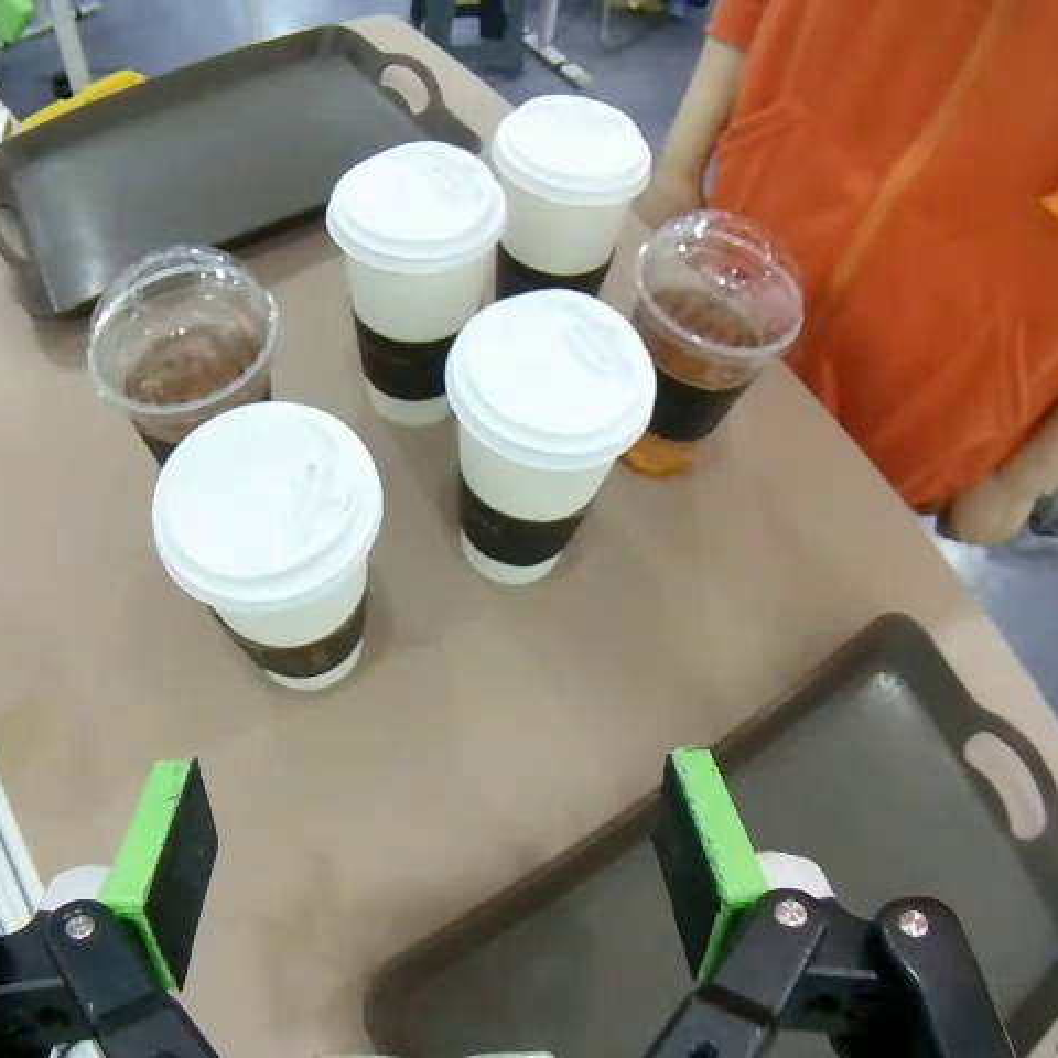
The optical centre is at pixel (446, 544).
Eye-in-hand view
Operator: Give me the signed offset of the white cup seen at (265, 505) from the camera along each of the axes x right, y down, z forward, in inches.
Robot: [-2.6, -0.6, 11.4]
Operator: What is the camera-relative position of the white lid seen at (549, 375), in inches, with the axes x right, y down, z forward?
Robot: [1.7, -2.8, 12.7]
